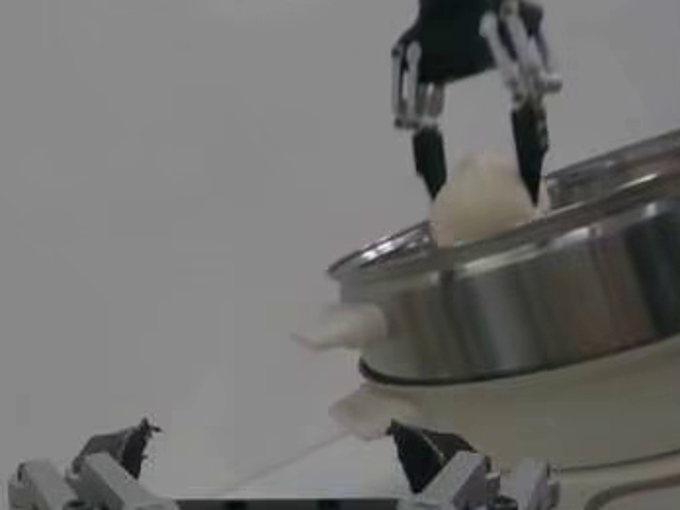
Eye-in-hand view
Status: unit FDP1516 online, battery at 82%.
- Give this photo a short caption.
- Robot gripper handling a pale bun-like item at a steamer
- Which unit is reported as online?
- FDP1516
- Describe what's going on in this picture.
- A black and silver robot gripper holds a pale, rounded item at the rim of a round metal and cream appliance, with another gripper's fingers showing along the bottom edge.
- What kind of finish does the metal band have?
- Shiny, with blurred reflections
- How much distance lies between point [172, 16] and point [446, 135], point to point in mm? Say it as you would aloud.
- three hundred fifty-nine millimetres
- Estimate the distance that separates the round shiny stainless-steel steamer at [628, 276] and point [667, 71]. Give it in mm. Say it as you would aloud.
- seven hundred ninety-four millimetres
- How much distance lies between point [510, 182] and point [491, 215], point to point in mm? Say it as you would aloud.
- twenty-four millimetres
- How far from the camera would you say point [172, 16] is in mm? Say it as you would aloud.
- six hundred eighty-seven millimetres
